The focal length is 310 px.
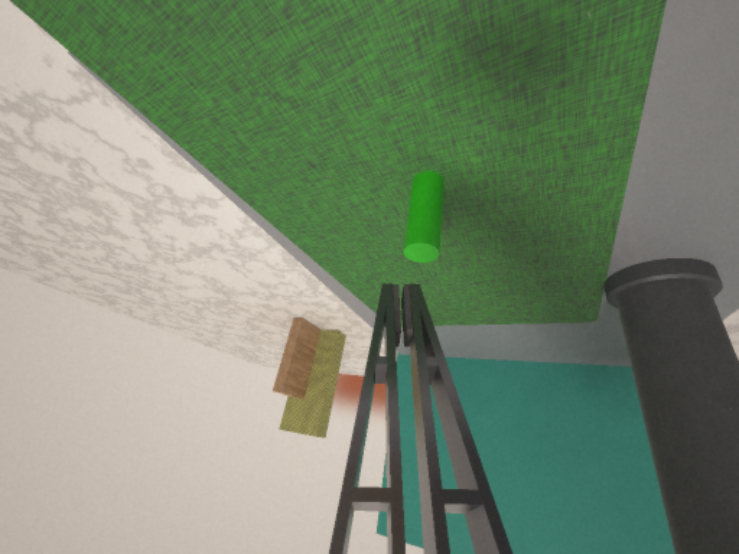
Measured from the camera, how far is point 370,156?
24.8cm

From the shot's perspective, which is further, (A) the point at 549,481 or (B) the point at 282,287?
(B) the point at 282,287

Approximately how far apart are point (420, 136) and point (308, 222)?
163mm

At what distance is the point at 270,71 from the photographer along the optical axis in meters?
0.200

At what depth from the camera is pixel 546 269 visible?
1.136 feet

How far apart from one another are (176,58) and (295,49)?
8.3cm

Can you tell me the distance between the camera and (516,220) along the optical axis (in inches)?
11.22

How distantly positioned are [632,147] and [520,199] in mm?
77

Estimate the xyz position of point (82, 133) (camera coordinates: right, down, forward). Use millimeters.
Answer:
(-1152, -578, 1242)

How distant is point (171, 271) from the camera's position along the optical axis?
240.1cm

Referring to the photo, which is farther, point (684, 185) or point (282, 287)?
point (282, 287)

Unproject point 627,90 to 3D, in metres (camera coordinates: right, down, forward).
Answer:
(0.148, -0.107, 0.177)

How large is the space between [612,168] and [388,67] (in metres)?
0.174

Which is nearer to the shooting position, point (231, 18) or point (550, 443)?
point (231, 18)

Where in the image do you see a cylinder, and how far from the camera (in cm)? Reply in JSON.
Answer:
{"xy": [425, 218], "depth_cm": 22.8}

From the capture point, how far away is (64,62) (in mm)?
981

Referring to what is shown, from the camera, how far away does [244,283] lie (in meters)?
2.368

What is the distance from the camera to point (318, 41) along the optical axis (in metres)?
0.180
